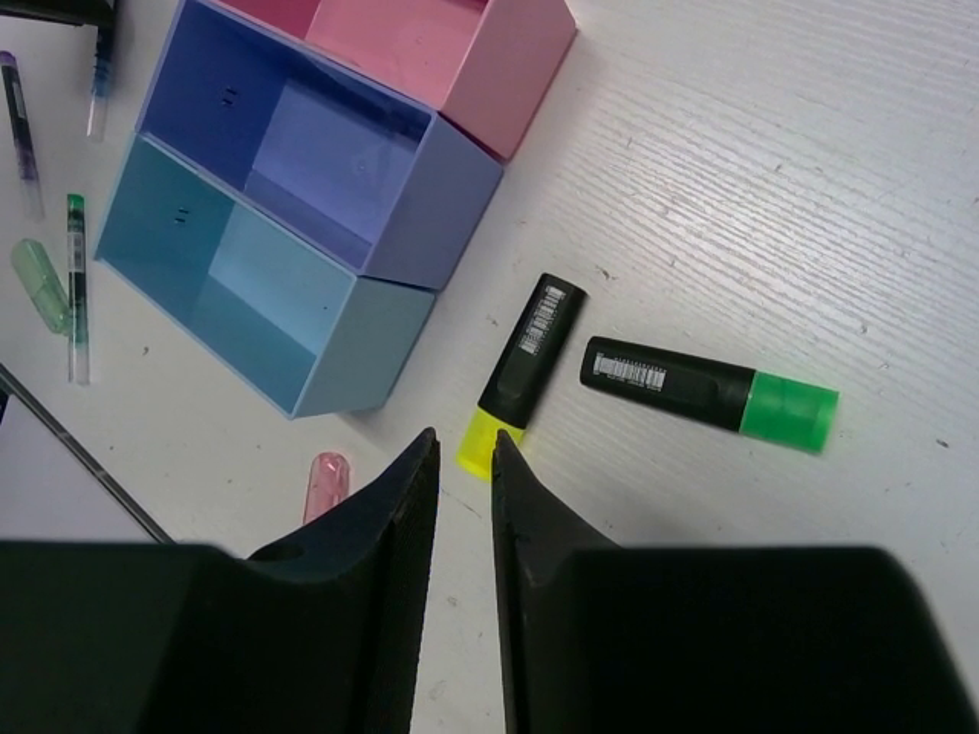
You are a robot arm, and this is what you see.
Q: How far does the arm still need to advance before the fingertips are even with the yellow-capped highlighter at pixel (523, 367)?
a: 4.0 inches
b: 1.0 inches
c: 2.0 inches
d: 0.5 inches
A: a: 4.0 inches
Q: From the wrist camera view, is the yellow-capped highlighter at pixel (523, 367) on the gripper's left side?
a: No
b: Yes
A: a: No
